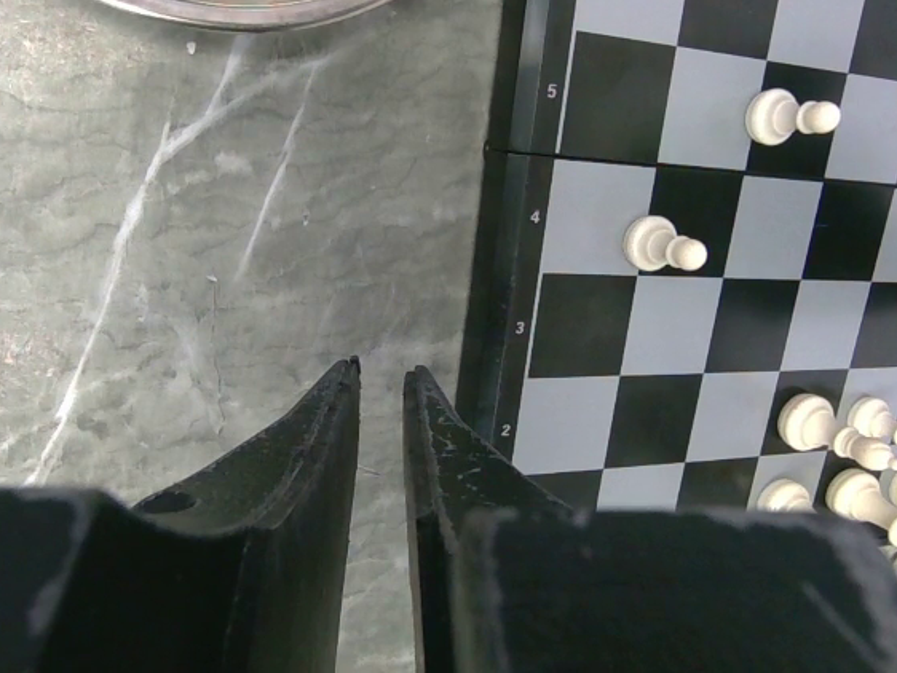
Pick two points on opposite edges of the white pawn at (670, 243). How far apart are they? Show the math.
Actual size ~ 2.1 cm
Endpoints: (623, 243), (701, 243)
Size in the image = 701 - 623 = 78 px
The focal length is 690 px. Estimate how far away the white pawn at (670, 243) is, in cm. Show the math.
Depth = focal length * actual size / size in the image = 690 * 2.1 / 78 = 18.6 cm
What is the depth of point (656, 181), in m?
0.197
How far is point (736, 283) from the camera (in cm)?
21.5
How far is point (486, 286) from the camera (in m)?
0.200
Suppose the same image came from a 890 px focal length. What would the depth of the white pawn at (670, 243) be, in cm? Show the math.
Depth = focal length * actual size / size in the image = 890 * 2.1 / 78 = 24.0 cm
